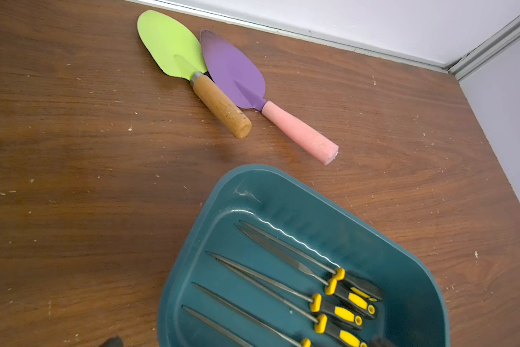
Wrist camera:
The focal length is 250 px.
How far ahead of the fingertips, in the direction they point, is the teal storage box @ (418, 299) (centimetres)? 12.0cm
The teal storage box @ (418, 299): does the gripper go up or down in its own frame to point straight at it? down
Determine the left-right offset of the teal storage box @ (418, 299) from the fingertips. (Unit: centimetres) 17.6cm right
